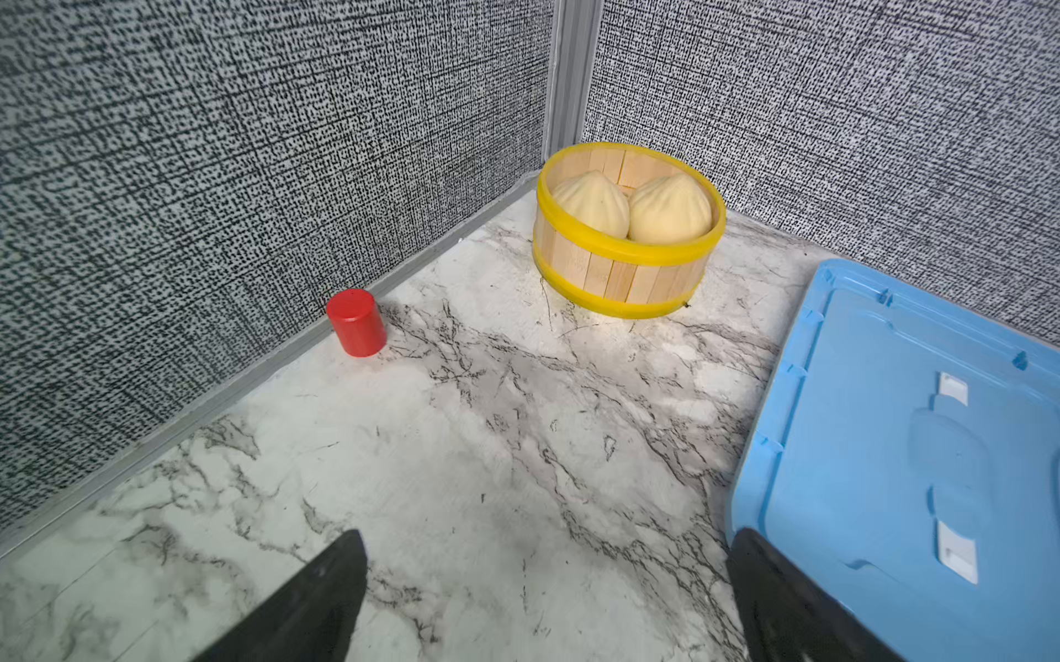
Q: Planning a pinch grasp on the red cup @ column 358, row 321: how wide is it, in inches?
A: approx. 1.2 in
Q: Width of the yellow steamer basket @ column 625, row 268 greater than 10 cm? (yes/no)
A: yes
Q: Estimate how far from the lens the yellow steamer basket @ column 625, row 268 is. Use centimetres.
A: approx. 27.9 cm
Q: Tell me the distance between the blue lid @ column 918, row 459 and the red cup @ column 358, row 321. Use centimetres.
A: approx. 38.5 cm
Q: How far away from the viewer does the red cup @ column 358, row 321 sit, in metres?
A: approx. 0.239 m
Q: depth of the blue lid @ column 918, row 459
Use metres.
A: approx. 0.251 m
